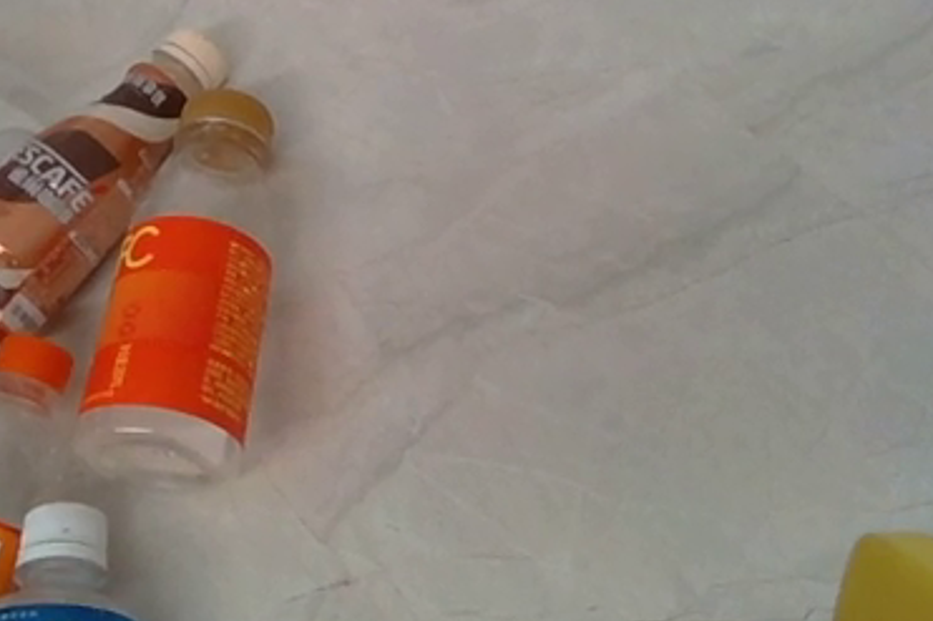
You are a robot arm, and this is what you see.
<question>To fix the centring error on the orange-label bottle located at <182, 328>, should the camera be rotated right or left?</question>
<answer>Left</answer>
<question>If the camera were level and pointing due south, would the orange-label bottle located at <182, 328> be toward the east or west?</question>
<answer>East</answer>
